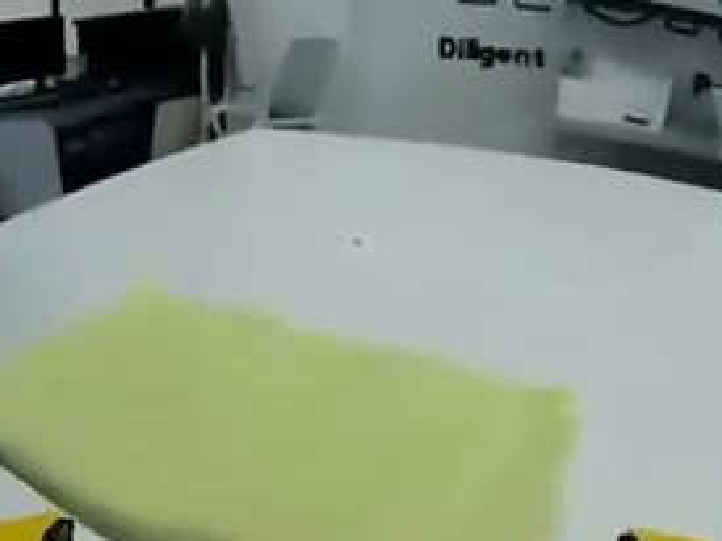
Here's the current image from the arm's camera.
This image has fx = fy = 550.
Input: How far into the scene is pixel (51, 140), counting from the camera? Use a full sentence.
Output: The picture puts pixel (51, 140) at a depth of 1.950 metres.
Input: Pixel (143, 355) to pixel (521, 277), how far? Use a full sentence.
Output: The distance of pixel (143, 355) from pixel (521, 277) is about 0.361 metres.
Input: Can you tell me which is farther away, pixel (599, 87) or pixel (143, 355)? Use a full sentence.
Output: Out of pixel (599, 87) and pixel (143, 355), the one further from the camera is pixel (599, 87).
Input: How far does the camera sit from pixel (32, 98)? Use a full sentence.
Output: The camera sees pixel (32, 98) at a depth of 2.252 metres.
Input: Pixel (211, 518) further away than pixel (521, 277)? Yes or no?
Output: no
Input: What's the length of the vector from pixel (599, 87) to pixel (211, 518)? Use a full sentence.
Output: In the real scene, pixel (599, 87) and pixel (211, 518) are separated by 2.150 metres, point to point.
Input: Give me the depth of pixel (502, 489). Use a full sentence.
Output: Judging by eye, pixel (502, 489) is 0.272 metres from the camera.
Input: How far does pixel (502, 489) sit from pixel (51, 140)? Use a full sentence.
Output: The segment joining pixel (51, 140) and pixel (502, 489) has a length of 2.227 metres.
